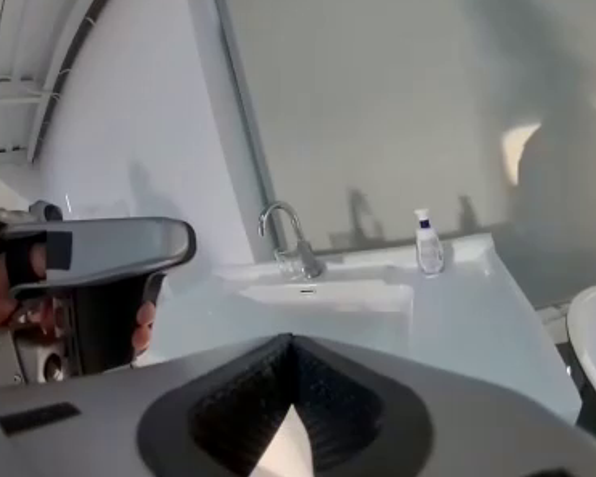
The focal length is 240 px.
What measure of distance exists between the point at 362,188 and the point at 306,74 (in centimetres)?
44.0

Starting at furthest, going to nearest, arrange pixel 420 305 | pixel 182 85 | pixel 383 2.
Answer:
1. pixel 182 85
2. pixel 383 2
3. pixel 420 305

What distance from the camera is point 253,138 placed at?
34.95 inches

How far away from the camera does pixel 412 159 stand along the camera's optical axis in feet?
2.212

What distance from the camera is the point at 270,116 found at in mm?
828

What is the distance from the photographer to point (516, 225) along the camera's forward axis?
1.933ft

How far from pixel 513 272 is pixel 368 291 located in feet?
1.689

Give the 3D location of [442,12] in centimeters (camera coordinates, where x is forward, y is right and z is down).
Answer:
(48.1, 43.1, -66.8)

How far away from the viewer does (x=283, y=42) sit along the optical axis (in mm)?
716

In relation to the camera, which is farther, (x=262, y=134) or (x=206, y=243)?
(x=206, y=243)

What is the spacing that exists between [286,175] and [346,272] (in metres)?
0.422

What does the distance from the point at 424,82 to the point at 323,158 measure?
0.401 m

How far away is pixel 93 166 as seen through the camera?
1300 mm

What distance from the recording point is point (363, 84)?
66.0 cm

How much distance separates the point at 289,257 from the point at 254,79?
680mm

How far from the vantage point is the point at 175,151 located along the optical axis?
0.899 meters

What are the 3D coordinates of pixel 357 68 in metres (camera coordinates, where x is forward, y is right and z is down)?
(0.650, 0.187, -0.536)

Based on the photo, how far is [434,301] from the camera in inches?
17.64

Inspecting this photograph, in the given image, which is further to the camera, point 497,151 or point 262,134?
point 262,134

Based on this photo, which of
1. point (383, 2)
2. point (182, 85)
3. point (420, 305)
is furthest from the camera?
point (182, 85)

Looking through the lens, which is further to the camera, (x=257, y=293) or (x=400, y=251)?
(x=257, y=293)

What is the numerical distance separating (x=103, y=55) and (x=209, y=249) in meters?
1.337

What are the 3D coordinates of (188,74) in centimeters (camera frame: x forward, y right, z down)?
(75.7, -41.7, -61.0)
